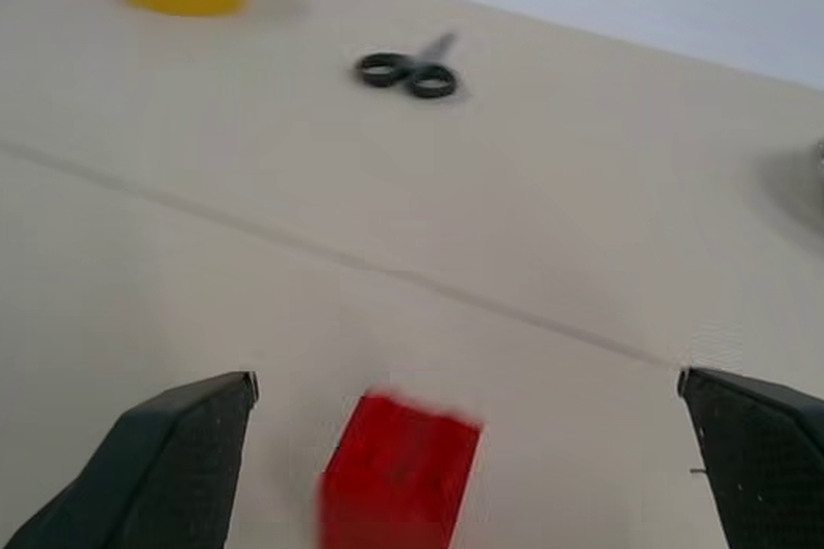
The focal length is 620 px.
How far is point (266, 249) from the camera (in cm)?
27.0
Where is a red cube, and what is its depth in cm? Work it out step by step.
Location: (397, 490)
Edges: (324, 471), (459, 511)
Apparent size = √((459 − 324)² + (511 − 471)²) = 141 px
True size ≈ 3.2 cm
Distance = focal length × true size ÷ apparent size = 620 × 3.2 ÷ 141 = 14.1 cm
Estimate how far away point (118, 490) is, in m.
0.062
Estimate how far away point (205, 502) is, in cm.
8.0
